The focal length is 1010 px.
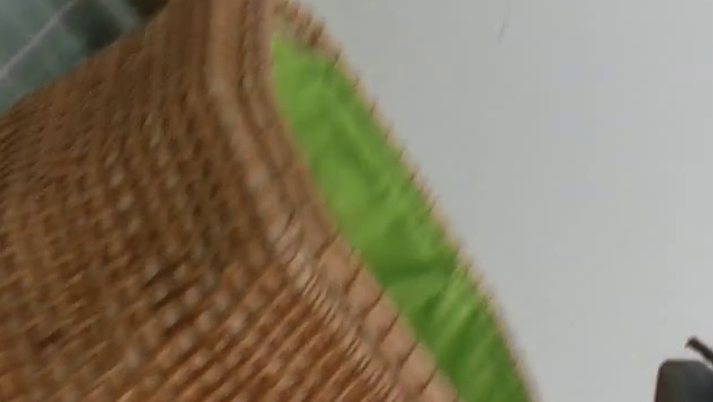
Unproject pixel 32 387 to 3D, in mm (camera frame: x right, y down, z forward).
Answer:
(-98, 56, 317)

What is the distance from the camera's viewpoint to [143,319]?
12.20 inches

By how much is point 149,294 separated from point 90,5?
0.360 metres

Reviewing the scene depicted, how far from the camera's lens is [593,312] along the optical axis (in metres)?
0.800

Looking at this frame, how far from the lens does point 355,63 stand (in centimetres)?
75.2

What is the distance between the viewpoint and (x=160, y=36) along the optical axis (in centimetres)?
38.5

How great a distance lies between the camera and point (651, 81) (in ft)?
2.367

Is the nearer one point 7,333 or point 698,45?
point 7,333

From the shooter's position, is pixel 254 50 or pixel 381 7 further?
pixel 381 7

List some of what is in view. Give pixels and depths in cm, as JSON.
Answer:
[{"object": "basket", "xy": [179, 297], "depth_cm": 30.7}]

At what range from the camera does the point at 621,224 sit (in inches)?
30.24

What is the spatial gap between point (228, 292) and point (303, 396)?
4.2 cm

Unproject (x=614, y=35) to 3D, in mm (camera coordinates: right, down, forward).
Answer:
(184, -118, 712)

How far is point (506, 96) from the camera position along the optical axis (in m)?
0.741

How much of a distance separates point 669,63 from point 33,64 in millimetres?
434

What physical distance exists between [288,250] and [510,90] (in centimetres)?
46.6

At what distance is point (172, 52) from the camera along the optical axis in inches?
14.32

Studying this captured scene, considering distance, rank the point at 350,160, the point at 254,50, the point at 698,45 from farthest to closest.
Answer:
the point at 698,45, the point at 350,160, the point at 254,50
